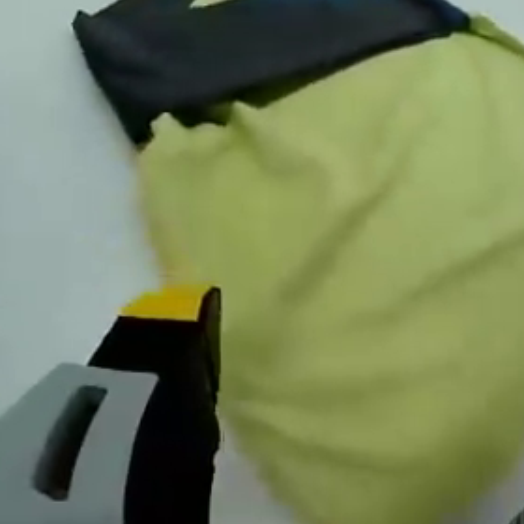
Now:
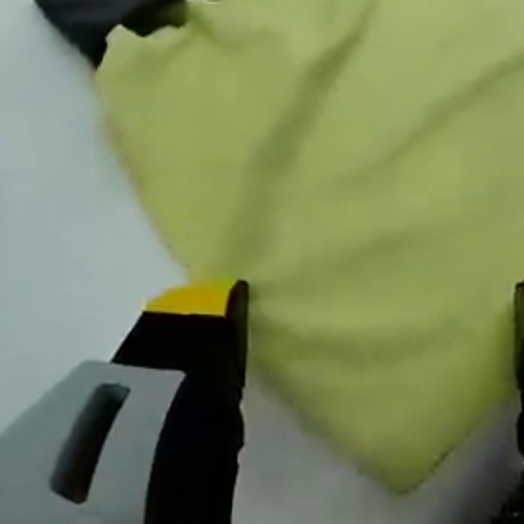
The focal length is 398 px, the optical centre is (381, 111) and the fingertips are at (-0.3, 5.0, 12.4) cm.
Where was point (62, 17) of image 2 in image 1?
[106, 76]
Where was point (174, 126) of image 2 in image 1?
[209, 236]
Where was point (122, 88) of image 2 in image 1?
[163, 184]
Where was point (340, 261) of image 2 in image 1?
[342, 388]
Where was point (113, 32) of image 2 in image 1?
[159, 119]
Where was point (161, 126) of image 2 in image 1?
[196, 233]
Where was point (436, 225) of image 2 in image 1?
[432, 373]
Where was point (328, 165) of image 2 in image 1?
[347, 301]
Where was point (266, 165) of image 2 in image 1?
[290, 293]
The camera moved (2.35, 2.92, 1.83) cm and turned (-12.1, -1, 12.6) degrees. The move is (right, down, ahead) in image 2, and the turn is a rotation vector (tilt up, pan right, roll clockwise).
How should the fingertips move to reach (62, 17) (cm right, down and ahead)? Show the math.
Match in image 1: (106, 76)
Lens distortion: too large to triangulate
Depth by eye ≈ 18.4 cm
Right of the camera ≈ -19.9 cm
Down from the camera ≈ -5.8 cm
From the fingertips = (right, down, depth) − fingertips = (-19.9, -5.8, 18.4) − (-0.3, 5.0, 12.4) = (-19.6, -10.8, 6.0) cm
Between the fingers? no
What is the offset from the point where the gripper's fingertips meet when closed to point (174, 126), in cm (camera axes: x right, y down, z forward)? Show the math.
Match in image 1: (209, 236)
Lens distortion: too large to triangulate
Depth by eye ≈ 15.0 cm
Right of the camera ≈ -8.6 cm
Down from the camera ≈ 0.6 cm
From the fingertips = (right, down, depth) − fingertips = (-8.6, 0.6, 15.0) − (-0.3, 5.0, 12.4) = (-8.3, -4.4, 2.6) cm
Between the fingers? no
